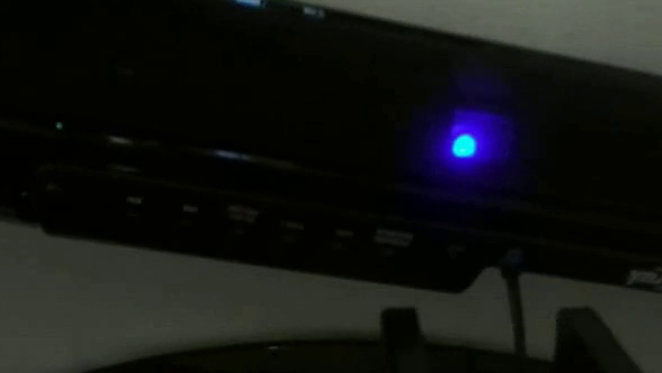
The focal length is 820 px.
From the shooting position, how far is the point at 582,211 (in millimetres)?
215

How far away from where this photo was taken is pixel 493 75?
0.759 ft

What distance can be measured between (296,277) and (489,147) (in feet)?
0.374

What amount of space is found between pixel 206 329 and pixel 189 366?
16mm

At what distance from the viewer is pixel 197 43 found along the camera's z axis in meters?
0.214

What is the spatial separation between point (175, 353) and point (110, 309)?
30mm

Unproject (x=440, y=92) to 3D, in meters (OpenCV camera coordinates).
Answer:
(0.029, -0.025, 0.223)

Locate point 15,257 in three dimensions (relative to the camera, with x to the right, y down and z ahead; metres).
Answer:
(-0.113, 0.026, 0.295)

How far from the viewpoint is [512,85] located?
23.1 centimetres

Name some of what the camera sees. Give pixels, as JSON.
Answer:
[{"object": "thin cable", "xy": [517, 308]}]

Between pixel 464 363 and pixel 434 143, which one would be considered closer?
pixel 434 143

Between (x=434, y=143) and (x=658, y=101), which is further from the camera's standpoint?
(x=658, y=101)

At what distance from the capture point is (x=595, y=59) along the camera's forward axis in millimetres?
285

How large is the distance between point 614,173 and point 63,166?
0.469 ft

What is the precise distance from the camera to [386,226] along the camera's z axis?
20.7 centimetres

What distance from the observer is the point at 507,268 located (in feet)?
0.714

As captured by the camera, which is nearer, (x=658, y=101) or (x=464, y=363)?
(x=658, y=101)

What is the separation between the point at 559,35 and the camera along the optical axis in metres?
0.281
